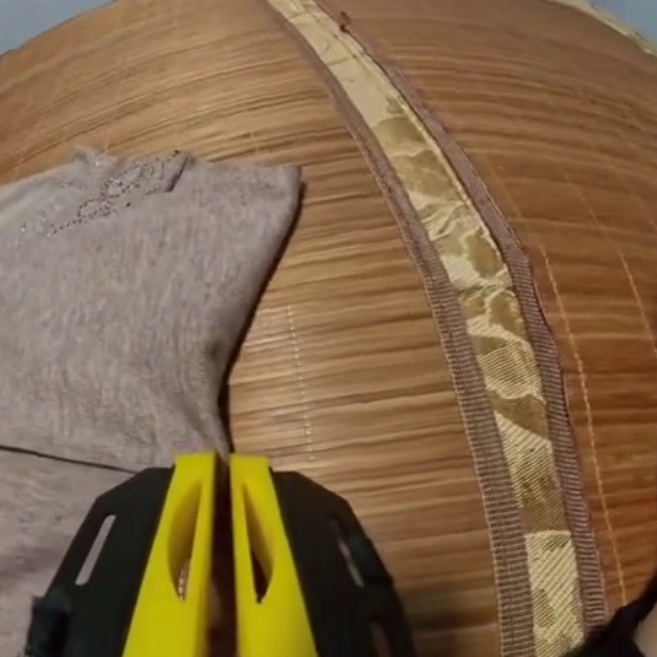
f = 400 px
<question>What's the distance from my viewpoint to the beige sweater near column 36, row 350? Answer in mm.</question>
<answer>Estimated at 228 mm.</answer>
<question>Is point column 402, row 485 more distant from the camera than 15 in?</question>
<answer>No</answer>
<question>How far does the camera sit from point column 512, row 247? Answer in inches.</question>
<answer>About 10.1 in.</answer>
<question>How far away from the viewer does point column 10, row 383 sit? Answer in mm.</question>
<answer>The camera is 216 mm from point column 10, row 383.</answer>
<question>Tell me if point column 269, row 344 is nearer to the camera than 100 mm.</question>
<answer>No</answer>
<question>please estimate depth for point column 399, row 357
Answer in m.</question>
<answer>About 0.215 m.</answer>
